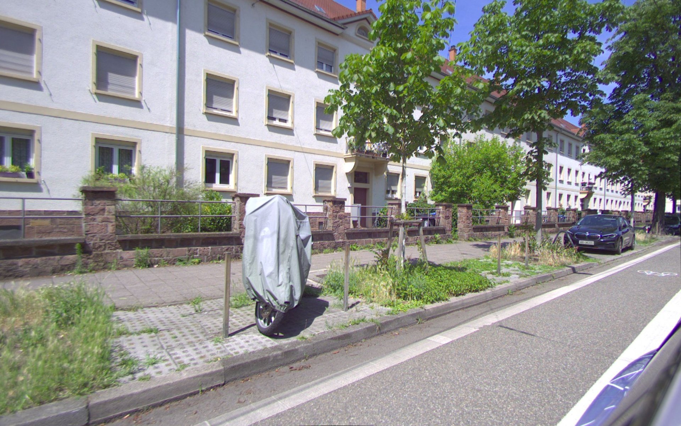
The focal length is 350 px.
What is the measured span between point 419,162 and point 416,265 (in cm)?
1616

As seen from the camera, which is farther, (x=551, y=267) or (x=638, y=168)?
(x=638, y=168)

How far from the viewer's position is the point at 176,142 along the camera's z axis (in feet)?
43.4

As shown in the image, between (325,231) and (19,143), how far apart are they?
32.3 ft

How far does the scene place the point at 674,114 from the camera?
65.1 ft

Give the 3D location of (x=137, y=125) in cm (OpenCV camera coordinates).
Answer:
(-704, -284, 1248)

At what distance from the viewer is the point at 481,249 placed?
12.1 meters

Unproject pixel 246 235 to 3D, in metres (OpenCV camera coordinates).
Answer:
(-1.05, 0.30, 4.13)

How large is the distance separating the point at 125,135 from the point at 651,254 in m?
19.5

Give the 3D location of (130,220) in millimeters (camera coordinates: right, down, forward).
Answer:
(-4698, 246, 8038)

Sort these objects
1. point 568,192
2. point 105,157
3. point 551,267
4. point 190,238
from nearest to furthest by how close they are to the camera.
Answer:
point 190,238 → point 551,267 → point 105,157 → point 568,192

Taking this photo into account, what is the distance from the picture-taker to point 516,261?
970 centimetres

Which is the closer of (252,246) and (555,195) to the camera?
(252,246)

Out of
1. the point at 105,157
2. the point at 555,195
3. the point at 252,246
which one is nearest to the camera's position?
the point at 252,246

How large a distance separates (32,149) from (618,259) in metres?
19.0

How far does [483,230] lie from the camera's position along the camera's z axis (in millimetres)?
16242

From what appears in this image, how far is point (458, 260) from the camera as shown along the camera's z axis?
9835 mm

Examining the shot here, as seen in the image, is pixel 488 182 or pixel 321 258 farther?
pixel 488 182

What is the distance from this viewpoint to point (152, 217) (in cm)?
828

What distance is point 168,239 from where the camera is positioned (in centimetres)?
761

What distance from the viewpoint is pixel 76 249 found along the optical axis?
21.3 feet

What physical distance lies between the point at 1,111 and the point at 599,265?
707 inches

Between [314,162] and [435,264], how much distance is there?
10.0m
